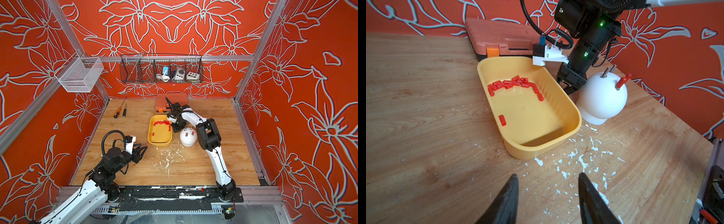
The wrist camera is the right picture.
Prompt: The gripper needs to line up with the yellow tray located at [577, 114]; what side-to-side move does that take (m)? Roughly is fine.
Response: Should be 0.07 meters right.

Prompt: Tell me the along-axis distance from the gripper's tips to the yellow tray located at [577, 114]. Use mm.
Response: Estimated 170 millimeters.

